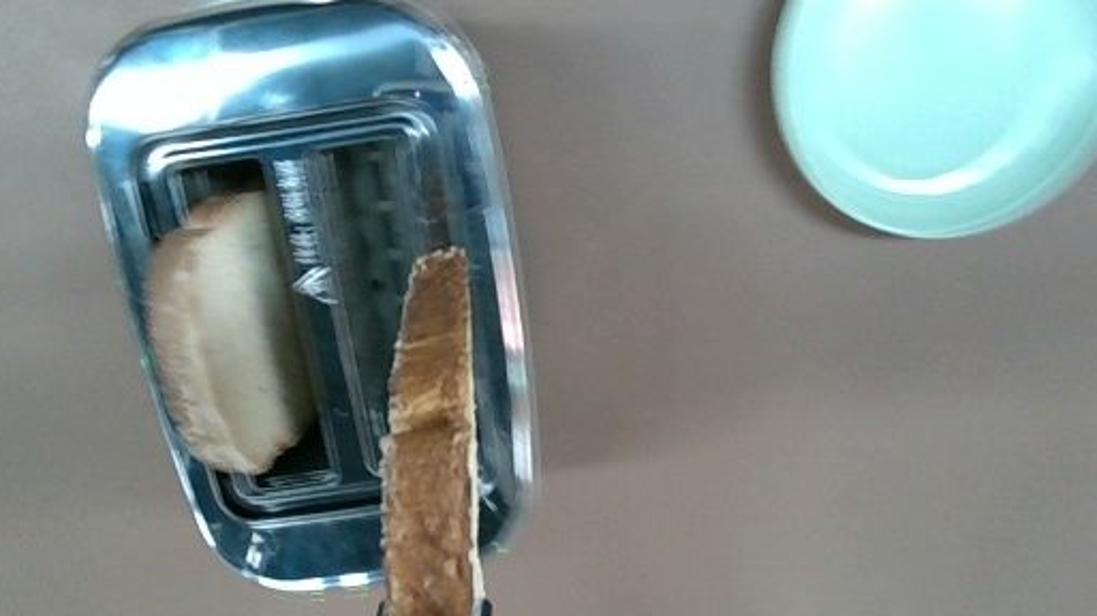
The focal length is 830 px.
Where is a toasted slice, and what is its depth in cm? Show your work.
Position in the image: (221, 313)
Opposite edges: (198, 205), (253, 473)
Size in pixels = sqrt((253 - 198)^2 + (473 - 205)^2) = 274 px
Physical size: about 10.4 cm
Depth = focal length * physical size / size in pixels = 830 * 10.4 / 274 = 31.5 cm
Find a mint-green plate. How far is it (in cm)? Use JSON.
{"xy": [963, 37], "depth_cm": 46.8}
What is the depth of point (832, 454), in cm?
55.8
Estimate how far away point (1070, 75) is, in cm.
47.1
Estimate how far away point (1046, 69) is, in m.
0.47
